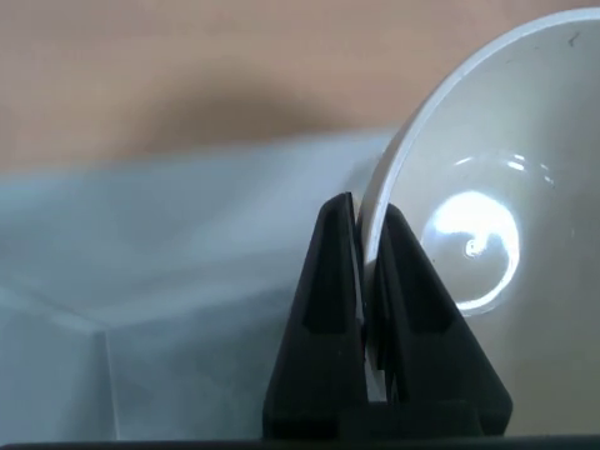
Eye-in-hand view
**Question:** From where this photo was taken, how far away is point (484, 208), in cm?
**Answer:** 15.8 centimetres

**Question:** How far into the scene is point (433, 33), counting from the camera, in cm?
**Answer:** 25.5 centimetres

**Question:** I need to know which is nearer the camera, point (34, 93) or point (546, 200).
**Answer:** point (546, 200)

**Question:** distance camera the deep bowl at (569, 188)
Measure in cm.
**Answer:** 15.1 centimetres

